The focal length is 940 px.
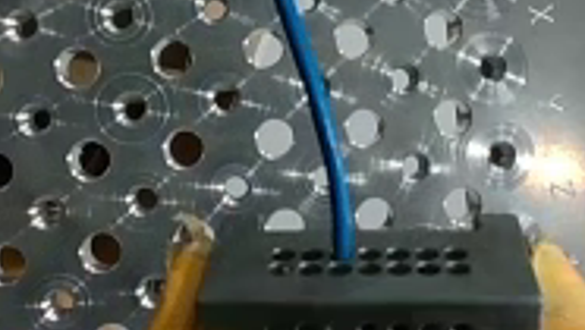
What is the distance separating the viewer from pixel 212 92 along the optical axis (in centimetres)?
20.7

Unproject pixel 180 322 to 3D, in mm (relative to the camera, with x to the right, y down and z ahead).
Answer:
(-13, 19, 115)

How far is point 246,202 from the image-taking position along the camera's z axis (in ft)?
0.68

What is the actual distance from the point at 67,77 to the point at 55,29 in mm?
10

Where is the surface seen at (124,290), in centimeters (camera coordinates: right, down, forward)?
(-3.6, 2.7, 20.8)

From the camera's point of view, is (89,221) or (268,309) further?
(89,221)

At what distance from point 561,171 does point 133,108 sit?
96 millimetres

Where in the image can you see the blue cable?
(290, 11)

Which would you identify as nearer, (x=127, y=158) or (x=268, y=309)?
(x=268, y=309)

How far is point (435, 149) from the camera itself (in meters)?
0.21

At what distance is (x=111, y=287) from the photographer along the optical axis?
0.21 m

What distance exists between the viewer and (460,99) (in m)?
0.21

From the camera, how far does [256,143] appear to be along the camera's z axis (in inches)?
8.16

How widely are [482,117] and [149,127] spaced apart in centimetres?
7.3

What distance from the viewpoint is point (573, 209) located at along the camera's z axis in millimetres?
211

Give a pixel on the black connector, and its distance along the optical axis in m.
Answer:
(366,287), 0.112 m

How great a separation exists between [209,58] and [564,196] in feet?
0.28

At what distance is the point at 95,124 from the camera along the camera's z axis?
206 mm
